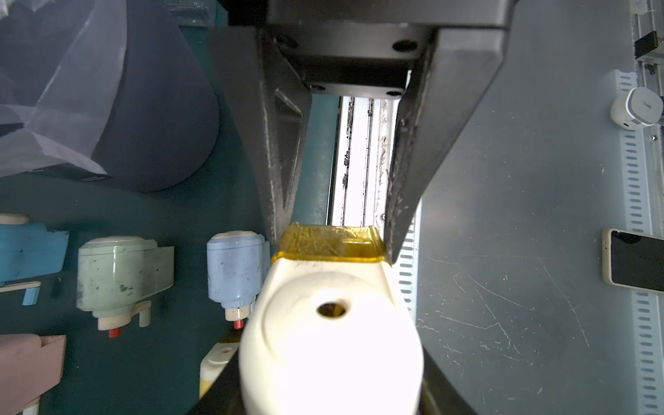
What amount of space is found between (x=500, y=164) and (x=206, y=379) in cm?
45.3

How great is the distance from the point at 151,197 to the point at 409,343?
0.366m

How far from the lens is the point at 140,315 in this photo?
27.5cm

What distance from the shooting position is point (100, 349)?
0.289 metres

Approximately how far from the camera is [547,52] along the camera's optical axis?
0.386 m

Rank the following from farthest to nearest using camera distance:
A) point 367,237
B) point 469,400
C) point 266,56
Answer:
point 469,400, point 367,237, point 266,56

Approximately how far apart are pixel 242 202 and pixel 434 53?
0.301 meters

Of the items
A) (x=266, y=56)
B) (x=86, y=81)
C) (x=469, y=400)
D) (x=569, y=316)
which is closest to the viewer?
(x=266, y=56)

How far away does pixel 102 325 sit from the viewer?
0.747 feet

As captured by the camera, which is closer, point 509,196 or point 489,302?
point 489,302

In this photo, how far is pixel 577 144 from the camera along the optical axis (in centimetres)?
37.0

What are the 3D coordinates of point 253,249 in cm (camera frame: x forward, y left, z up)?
(24.3, 7.8, -4.8)

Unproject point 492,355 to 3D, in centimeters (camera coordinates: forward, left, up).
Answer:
(32.1, -22.8, -20.1)

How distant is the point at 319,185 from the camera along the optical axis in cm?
33.7

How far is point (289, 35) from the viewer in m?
0.075

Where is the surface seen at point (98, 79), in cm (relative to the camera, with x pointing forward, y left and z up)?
(13.8, 13.7, 6.8)

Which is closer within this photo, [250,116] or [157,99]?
[250,116]

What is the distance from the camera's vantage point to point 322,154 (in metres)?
0.342

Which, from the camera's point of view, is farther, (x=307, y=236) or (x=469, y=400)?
(x=469, y=400)

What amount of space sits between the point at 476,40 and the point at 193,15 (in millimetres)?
423

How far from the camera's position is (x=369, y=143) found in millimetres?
348

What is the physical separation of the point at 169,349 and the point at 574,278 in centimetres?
57.2

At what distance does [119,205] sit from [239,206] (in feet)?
0.514
